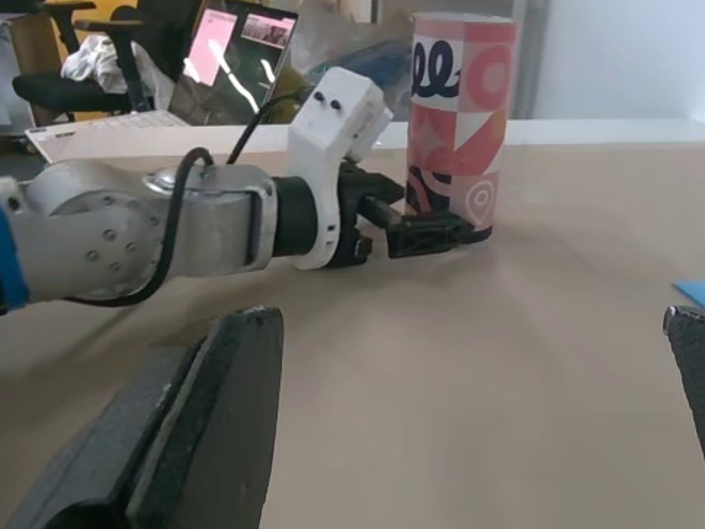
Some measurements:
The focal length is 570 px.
[INFO] the tube at column 461, row 114 real-world length: 126 millimeters
[INFO] the tube at column 461, row 114 grip opening: 65 millimeters
